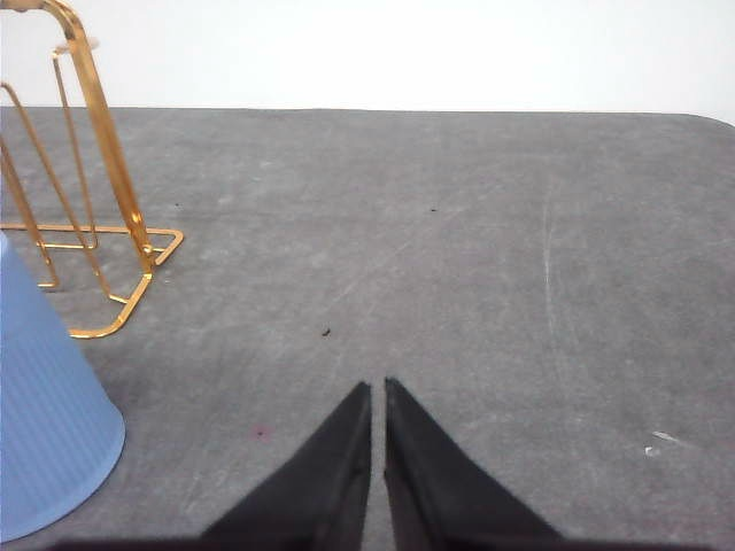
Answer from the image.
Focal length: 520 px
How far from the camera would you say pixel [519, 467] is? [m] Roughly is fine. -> 0.24 m
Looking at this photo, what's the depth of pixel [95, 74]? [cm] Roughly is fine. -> 29 cm
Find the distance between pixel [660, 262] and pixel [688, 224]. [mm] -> 74 mm
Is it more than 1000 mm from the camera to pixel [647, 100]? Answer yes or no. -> No
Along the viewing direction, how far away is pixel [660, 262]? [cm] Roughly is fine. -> 38 cm
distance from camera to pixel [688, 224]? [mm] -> 425 mm
